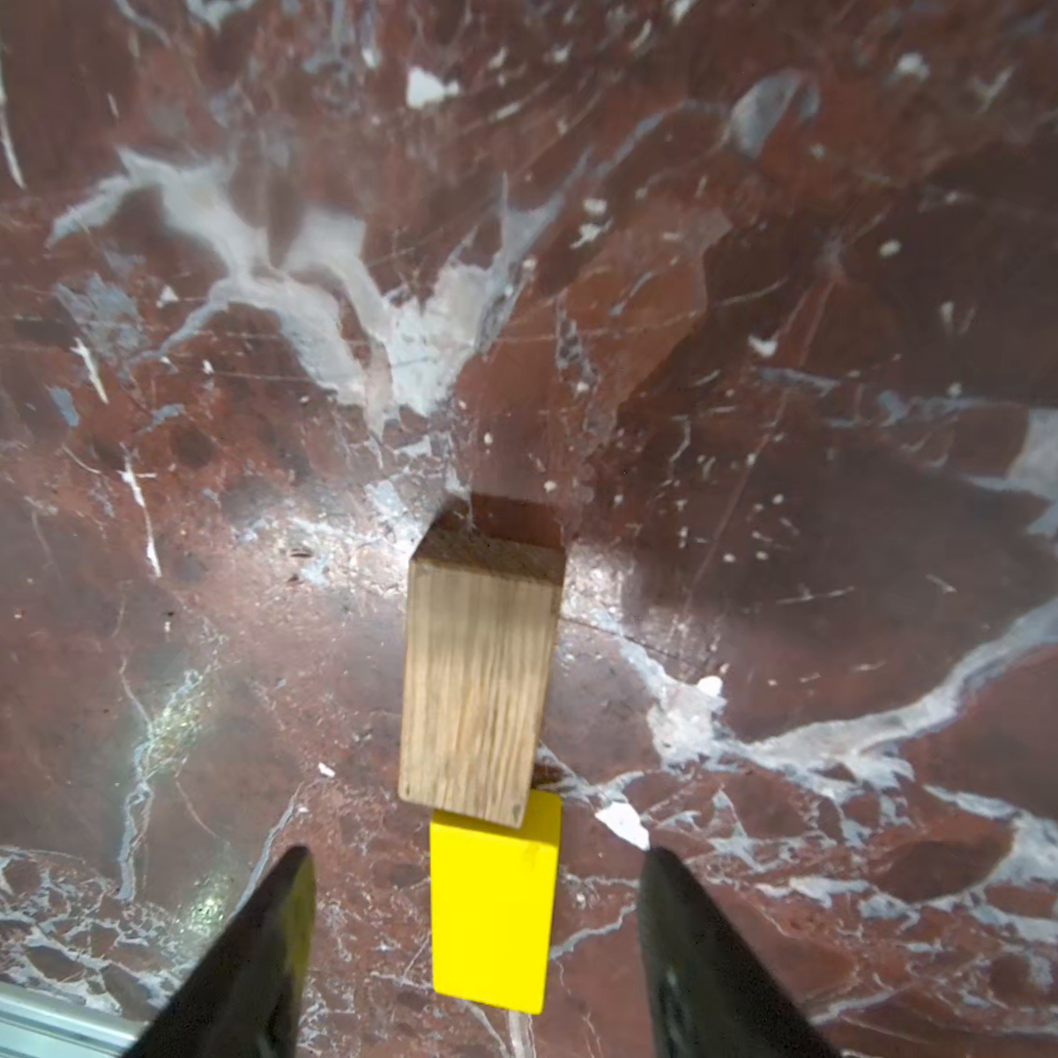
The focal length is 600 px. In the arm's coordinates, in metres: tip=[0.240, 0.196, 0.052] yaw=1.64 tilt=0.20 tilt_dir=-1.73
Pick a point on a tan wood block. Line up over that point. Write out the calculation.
Tan wood block: at (482, 677)
Where the gripper would land: (508, 727)
Gap right in the picture ≈ -0.005 m
Gap up in the picture ≈ 0.011 m
Picture right, in the arm's axes = (cos(yaw), sin(yaw)) = (cos(1.64), sin(1.64)) = (-0.069, 0.998)
Picture up, in the arm's axes = (-sin(yaw), cos(yaw)) = (-0.998, -0.069)
Move = gap right · picture right + gap up · picture up = -0.005 · (-0.069, 0.998) + 0.011 · (-0.998, -0.069) = (-0.011, -0.006) m
New position = tip + move = (0.240, 0.196) + (-0.011, -0.006) = (0.229, 0.190) m
Length of the move = √((-0.011)² + (-0.006)²) = 0.013 m
Lined up already (within 0.02 m)? 0.013 < 0.02, so yes
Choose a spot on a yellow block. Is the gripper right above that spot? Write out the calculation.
Yellow block: at (494, 907)
Where the gripper would land: (508, 727)
Gap right in the picture ≈ -0.003 m
Gap up in the picture ≈ -0.052 m
Picture right, in the arm's axes = (cos(yaw), sin(yaw)) = (cos(1.64), sin(1.64)) = (-0.069, 0.998)
Picture up, in the arm's axes = (-sin(yaw), cos(yaw)) = (-0.998, -0.069)
Move = gap right · picture right + gap up · picture up = -0.003 · (-0.069, 0.998) + (-0.052) · (-0.998, -0.069) = (0.052, 0.001) m
New position = tip + move = (0.240, 0.196) + (0.052, 0.001) = (0.292, 0.197) m
Length of the move = √(0.052² + 0.001²) = 0.052 m
Lined up (within 0.02 m)? 0.052 ≥ 0.02, so no
